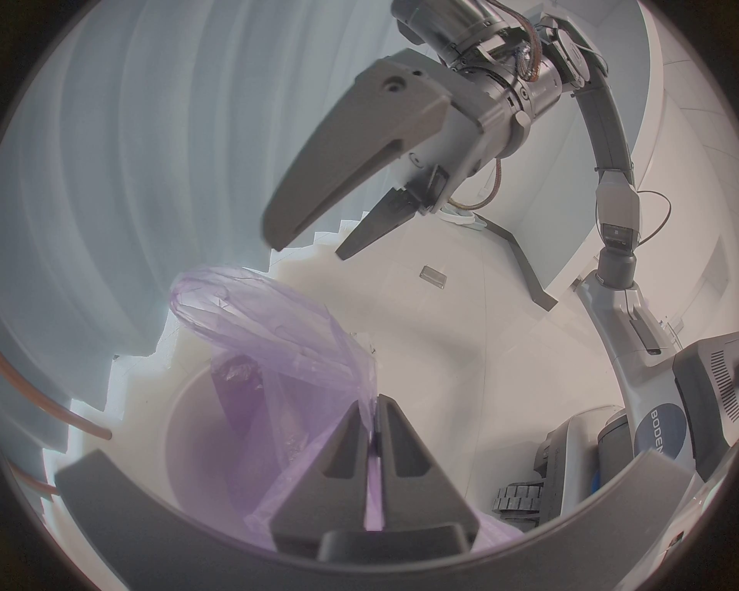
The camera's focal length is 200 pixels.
depth reading for the surface at column 465, row 356 (metres) = 0.61
the surface at column 463, row 428 depth (metres) = 0.44
the surface at column 290, row 147 camera depth (metres) = 0.41
the surface at column 524, row 383 camera depth (metres) = 0.57
